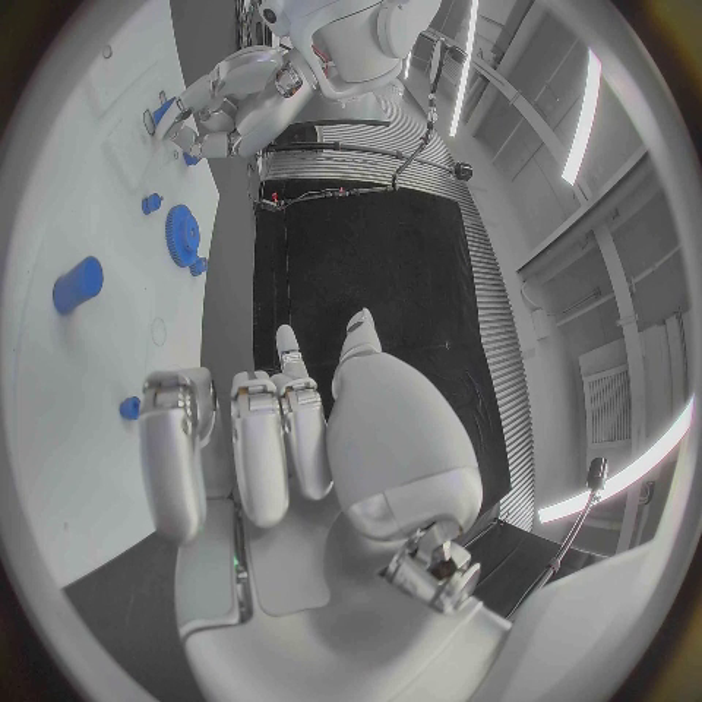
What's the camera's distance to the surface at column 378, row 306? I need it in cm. About 95.9 cm
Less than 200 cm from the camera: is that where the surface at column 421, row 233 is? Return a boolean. True
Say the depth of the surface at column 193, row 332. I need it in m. About 0.217 m
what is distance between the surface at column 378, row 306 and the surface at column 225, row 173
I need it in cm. About 78.3 cm
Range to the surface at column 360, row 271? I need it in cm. About 95.7 cm
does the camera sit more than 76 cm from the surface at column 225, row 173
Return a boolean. False
